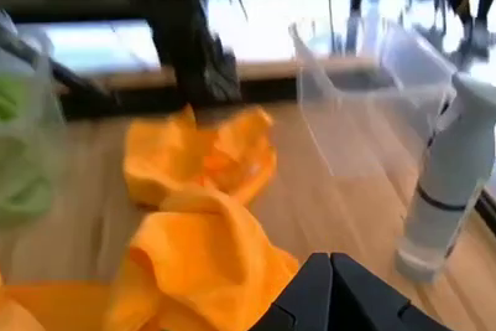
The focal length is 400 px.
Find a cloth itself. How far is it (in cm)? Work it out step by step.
Pixel: (182, 156)
Endpoints: (123, 158), (274, 154)
Span in the image = √((274 − 123)² + (158 − 154)²) = 151 px
True span ≈ 21.7 cm
Depth = focal length × true span / span in the image = 400 × 21.7 / 151 = 57.5 cm
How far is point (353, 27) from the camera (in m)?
0.729
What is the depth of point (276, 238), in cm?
51.0
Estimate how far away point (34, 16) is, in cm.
87.8
